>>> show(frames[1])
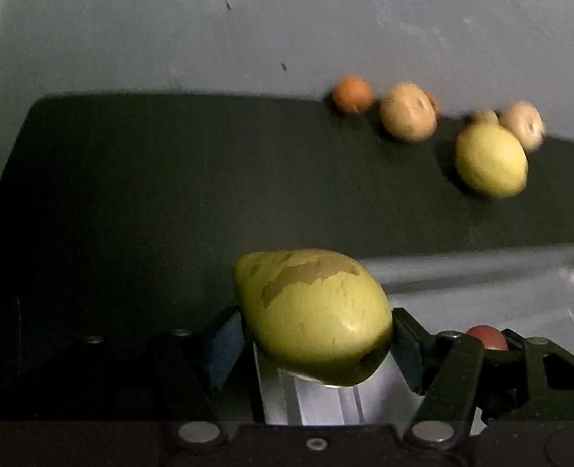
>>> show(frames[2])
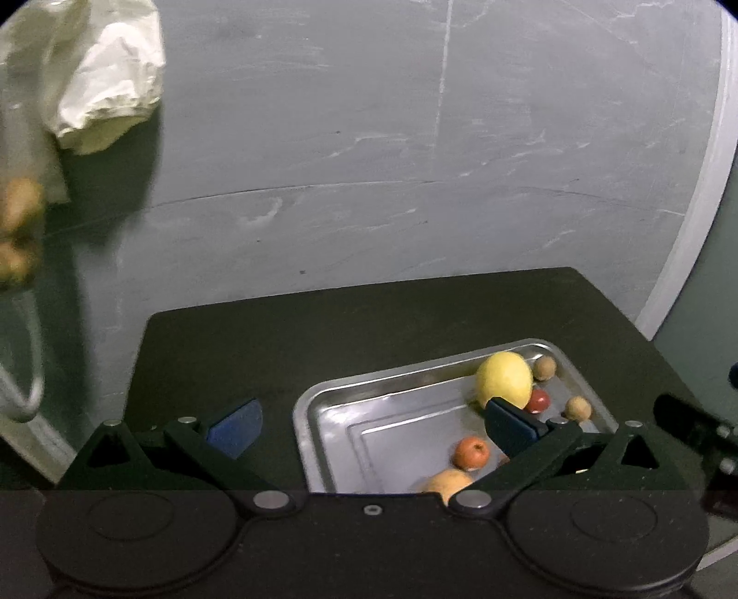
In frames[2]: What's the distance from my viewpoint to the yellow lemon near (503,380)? 30.8 centimeters
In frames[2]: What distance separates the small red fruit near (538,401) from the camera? 33.0 centimeters
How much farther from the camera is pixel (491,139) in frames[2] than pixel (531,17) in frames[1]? 19.9 centimeters
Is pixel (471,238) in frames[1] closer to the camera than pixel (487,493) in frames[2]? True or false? false
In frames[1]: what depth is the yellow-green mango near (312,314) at 12.9 centimeters
